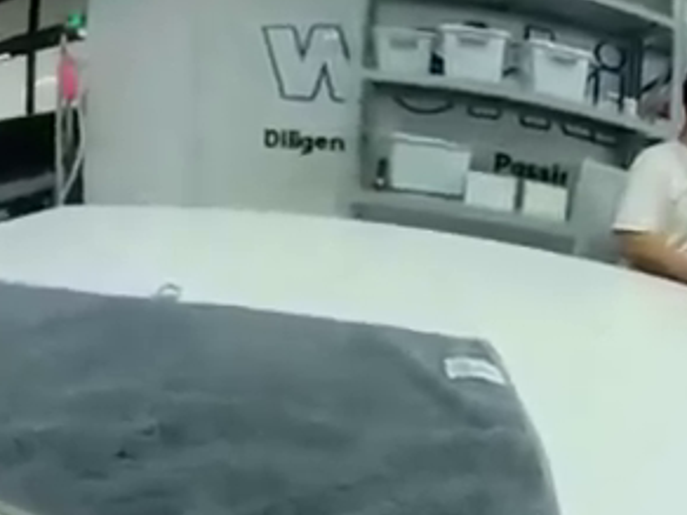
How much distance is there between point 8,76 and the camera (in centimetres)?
338.3

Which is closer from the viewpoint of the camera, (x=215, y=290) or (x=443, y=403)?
(x=443, y=403)

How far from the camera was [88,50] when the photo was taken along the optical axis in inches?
103.87

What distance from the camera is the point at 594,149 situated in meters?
2.573

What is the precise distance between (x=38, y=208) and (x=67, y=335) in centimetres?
275.9

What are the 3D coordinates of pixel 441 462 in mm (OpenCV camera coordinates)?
(61, 119, 275)

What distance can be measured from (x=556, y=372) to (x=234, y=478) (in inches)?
13.01

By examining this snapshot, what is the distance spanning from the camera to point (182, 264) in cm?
68.3

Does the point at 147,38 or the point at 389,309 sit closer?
the point at 389,309

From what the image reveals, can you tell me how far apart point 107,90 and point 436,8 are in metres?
1.969

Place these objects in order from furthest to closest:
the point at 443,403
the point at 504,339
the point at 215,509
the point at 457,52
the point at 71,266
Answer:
the point at 457,52 → the point at 71,266 → the point at 504,339 → the point at 443,403 → the point at 215,509

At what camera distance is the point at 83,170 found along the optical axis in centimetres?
282.2

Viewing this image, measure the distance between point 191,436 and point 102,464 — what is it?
58 millimetres

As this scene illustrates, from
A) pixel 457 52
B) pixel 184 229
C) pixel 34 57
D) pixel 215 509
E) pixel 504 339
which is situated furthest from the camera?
pixel 34 57

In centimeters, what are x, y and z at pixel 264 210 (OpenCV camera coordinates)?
(-45.6, -28.4, 292.1)

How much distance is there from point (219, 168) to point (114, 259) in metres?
2.274

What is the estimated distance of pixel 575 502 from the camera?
0.253 metres

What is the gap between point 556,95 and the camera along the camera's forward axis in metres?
1.992

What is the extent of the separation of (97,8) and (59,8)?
110.2cm

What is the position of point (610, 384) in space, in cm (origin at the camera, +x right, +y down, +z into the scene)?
(26.5, 10.8, 42.6)

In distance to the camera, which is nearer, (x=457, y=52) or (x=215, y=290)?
(x=215, y=290)

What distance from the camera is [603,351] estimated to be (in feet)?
1.685

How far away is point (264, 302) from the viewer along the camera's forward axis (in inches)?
21.41
